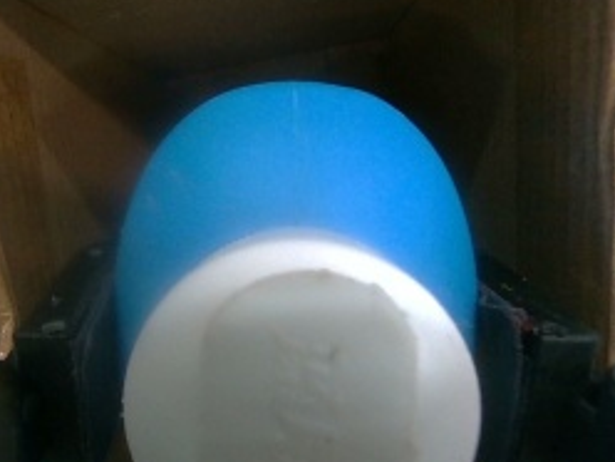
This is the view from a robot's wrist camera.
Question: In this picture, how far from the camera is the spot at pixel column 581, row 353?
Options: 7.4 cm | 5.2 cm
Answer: 7.4 cm

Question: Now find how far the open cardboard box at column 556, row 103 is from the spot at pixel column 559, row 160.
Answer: 1.0 cm

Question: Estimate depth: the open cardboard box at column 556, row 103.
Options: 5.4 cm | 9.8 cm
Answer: 9.8 cm

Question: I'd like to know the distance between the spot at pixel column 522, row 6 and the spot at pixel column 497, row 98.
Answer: 1.7 cm

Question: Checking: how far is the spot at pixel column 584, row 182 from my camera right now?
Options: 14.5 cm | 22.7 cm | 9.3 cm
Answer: 9.3 cm

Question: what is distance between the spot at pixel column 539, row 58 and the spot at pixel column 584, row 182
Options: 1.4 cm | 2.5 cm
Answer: 2.5 cm

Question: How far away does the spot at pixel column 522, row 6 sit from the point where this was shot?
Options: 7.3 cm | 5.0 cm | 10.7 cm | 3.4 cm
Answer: 10.7 cm

